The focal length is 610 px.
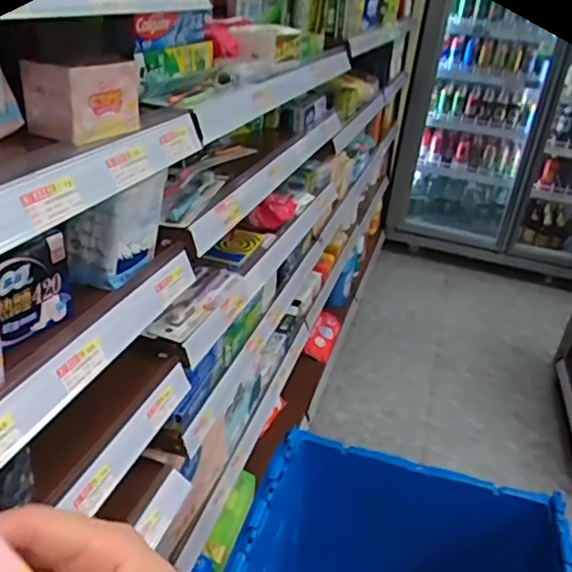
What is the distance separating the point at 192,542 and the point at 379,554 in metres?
0.368

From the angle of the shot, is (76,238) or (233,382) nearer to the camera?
(76,238)

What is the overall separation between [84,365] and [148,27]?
408 millimetres

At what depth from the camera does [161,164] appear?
2.063 feet

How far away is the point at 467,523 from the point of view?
3.121ft

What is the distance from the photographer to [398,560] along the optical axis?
103.0 cm

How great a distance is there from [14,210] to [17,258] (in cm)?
10.5

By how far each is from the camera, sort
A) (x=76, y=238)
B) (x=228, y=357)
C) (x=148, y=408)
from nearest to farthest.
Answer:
1. (x=76, y=238)
2. (x=148, y=408)
3. (x=228, y=357)

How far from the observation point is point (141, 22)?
0.706 metres

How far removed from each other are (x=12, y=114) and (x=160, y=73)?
261 millimetres

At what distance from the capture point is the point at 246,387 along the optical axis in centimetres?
139.8

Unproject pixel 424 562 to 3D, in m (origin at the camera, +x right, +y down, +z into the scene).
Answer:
(0.230, 0.458, 1.013)

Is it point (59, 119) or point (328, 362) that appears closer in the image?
point (59, 119)

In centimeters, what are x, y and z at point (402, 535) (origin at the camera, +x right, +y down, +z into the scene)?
(19.4, 41.4, 101.3)

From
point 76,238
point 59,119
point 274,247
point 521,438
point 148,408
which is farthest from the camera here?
point 521,438

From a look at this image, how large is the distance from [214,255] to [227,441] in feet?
1.521

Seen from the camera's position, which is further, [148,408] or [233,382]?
[233,382]

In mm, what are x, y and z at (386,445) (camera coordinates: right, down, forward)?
(390, 621, 2373)

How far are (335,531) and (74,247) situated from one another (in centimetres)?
68.3

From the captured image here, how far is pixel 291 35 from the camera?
1.073 metres

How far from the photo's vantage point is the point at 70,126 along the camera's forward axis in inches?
21.16

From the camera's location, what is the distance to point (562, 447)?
2.232 m

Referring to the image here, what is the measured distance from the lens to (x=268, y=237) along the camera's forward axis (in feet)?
4.057
